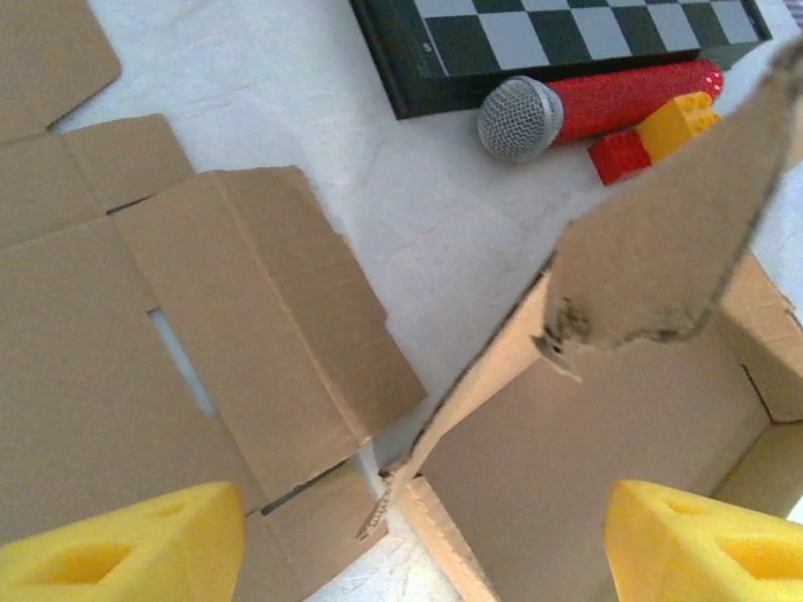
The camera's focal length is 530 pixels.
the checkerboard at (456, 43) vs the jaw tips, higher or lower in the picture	higher
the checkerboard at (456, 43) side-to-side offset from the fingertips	2.2 cm to the right
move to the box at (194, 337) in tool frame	11.0 cm to the left / 5.0 cm down / 15.6 cm forward
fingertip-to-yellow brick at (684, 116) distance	35.5 cm
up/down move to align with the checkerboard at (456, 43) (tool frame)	8.1 cm up
